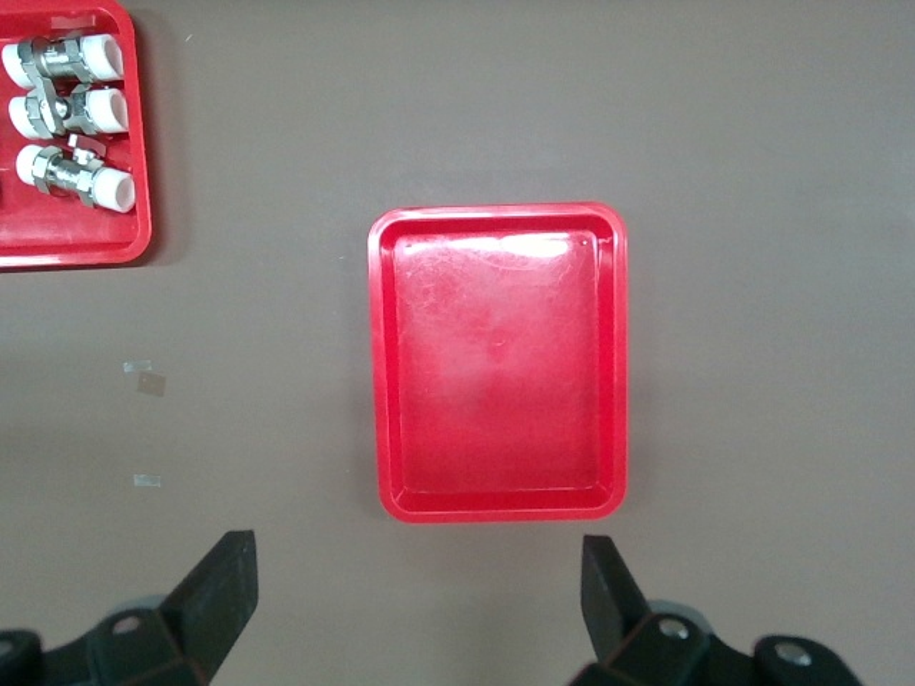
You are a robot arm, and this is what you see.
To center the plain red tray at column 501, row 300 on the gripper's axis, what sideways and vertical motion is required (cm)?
right 5.8 centimetres and up 5.7 centimetres
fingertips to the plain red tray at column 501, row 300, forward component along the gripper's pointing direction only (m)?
0.440 metres
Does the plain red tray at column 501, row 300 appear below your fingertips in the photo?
no
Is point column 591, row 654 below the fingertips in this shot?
yes
